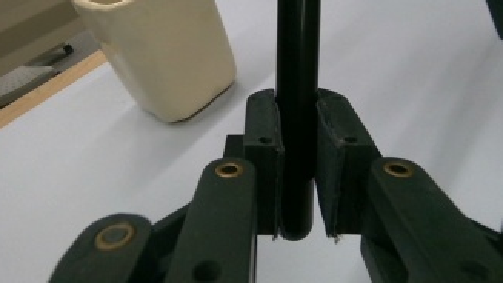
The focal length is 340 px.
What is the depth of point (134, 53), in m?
0.224
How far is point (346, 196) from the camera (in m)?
0.072
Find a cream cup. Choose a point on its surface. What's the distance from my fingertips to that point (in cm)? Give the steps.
Where the fingertips would meet: pixel (289, 120), depth ~ 11.4 cm
Cream cup: pixel (157, 36), depth ~ 22.3 cm
Ahead = object depth - fingertip depth = 22.3 - 11.4 = 10.9 cm
Right of the fingertips ~ -7.8 cm
Down from the fingertips ~ -4.9 cm
Total distance = sqrt(ahead**2 + right**2 + down**2) = sqrt(10.9**2 + (-7.8)**2 + (-4.9)**2) = 14.3 cm
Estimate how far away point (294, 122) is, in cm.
8.6
